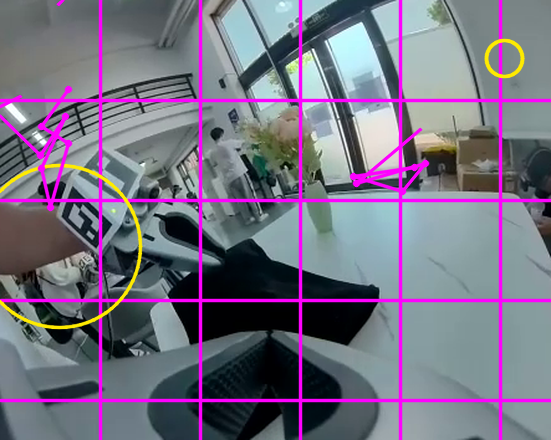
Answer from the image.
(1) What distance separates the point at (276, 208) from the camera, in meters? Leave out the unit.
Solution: 3.82
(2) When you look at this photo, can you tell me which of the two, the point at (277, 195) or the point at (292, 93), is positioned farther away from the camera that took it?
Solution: point at (277, 195)
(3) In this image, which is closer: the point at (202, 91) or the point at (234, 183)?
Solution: point at (234, 183)
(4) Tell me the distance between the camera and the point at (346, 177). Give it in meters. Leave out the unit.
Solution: 3.08
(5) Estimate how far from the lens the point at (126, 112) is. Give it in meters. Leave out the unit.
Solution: 3.14
